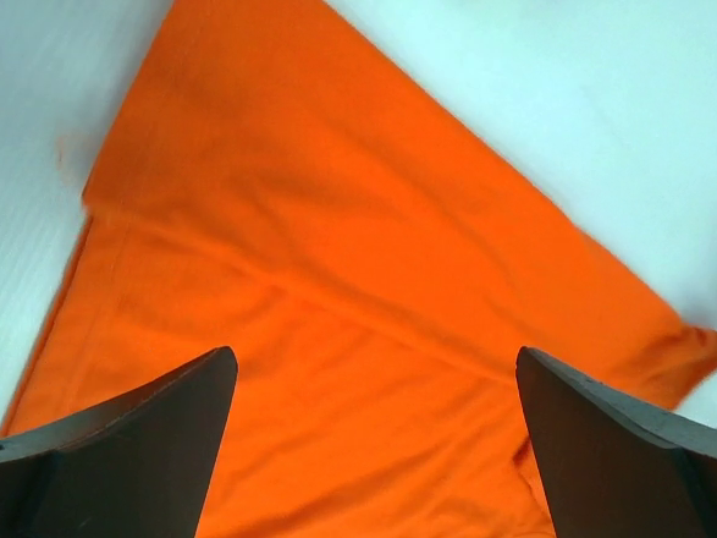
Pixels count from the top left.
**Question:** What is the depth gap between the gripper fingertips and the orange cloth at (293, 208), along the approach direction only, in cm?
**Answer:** 9.6

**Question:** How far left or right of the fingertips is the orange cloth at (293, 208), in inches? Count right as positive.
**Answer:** -1.5

